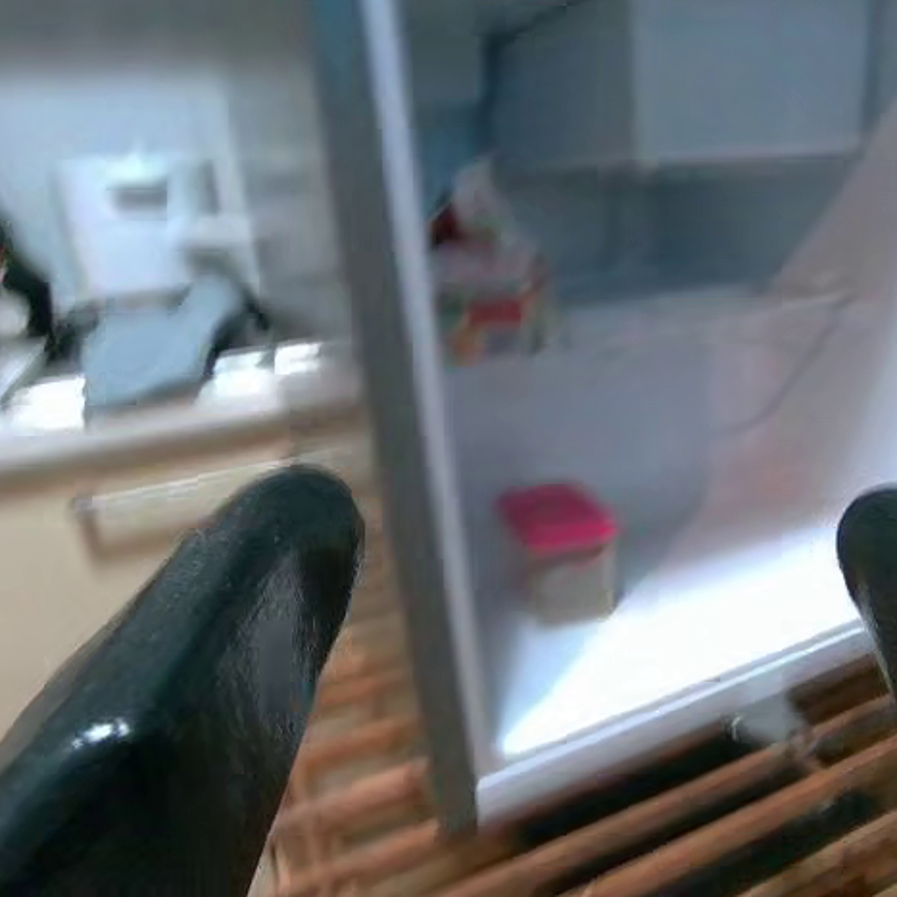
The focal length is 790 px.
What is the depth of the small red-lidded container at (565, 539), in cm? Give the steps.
Actual size ≈ 9.4 cm
Opposite edges: (545, 484), (593, 616)
Size in the image = √((593 − 545)² + (616 − 484)²) = 140 px
Depth = focal length × actual size / size in the image = 790 × 9.4 / 140 = 53.0 cm
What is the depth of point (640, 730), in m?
0.430
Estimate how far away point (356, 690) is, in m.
0.516
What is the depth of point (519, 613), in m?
0.504
